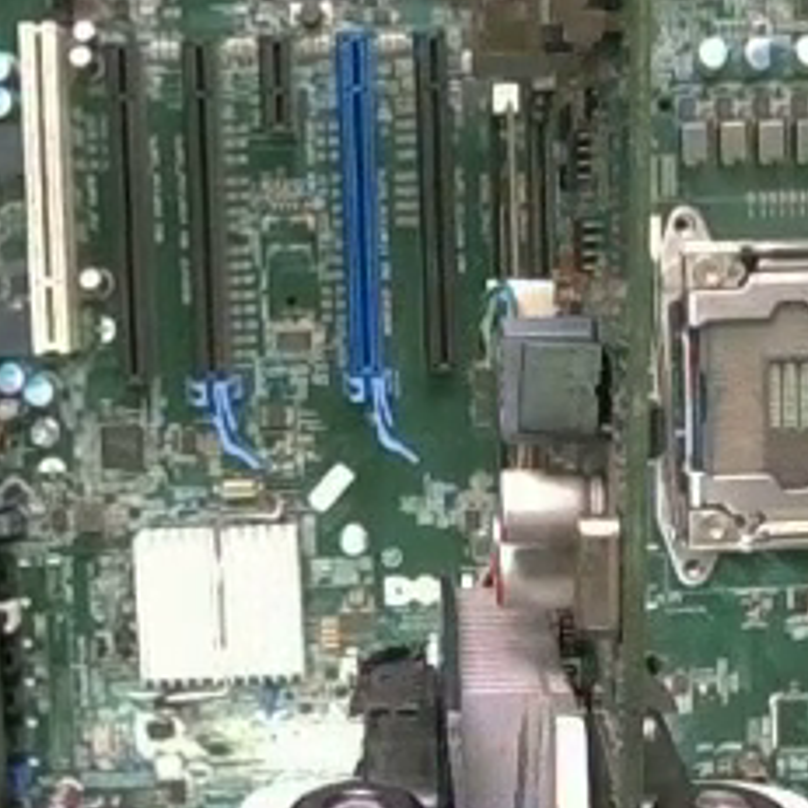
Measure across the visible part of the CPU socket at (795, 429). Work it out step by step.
Real span ≈ 8.3 cm
Endpoints: (795, 243), (795, 547)
Apparent span = 547 − 243 = 304 px
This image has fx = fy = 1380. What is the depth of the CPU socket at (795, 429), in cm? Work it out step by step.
Distance from the camera = focal length × real span ÷ apparent span = 1380 × 8.3 ÷ 304 = 37.7 cm
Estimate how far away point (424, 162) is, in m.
0.363
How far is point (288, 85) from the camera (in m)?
0.364
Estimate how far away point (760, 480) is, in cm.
37.1
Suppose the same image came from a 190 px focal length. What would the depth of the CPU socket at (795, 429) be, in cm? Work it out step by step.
Distance from the camera = focal length × real span ÷ apparent span = 190 × 8.3 ÷ 304 = 5.2 cm
